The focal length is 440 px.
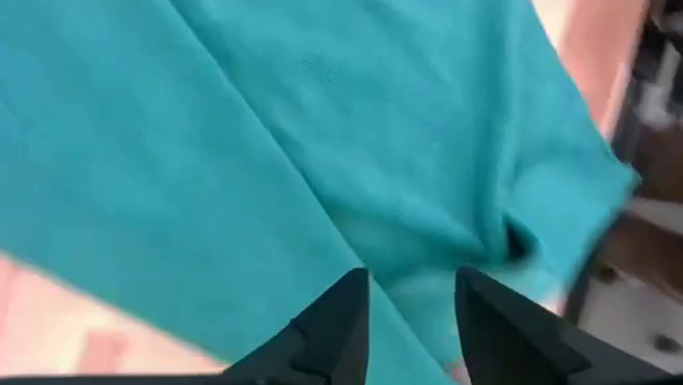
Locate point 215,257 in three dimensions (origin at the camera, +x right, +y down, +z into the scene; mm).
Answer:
(-51, 27, 181)

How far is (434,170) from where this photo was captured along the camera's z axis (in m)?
0.207

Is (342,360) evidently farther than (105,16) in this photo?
No

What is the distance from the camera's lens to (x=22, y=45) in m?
0.163

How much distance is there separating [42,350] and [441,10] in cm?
22.0

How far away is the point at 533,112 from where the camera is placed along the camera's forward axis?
0.219 m

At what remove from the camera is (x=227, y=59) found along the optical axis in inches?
7.09

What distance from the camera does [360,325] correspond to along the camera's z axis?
0.080m

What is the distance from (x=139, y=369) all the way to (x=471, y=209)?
0.537ft

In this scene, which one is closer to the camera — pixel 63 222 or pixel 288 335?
pixel 288 335

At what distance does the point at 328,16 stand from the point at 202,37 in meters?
0.053

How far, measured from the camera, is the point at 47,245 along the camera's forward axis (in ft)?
0.545

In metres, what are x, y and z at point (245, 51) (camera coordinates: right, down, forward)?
(-0.038, -0.056, 0.180)

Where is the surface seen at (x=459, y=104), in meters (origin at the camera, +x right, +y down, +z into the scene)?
(0.057, -0.042, 0.208)

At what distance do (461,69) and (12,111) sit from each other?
0.595 feet

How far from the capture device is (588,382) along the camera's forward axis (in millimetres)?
51

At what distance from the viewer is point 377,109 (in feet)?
0.650

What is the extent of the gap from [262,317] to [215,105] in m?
0.088

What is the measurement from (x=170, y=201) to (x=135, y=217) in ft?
0.045

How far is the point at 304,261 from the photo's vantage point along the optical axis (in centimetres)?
18.7
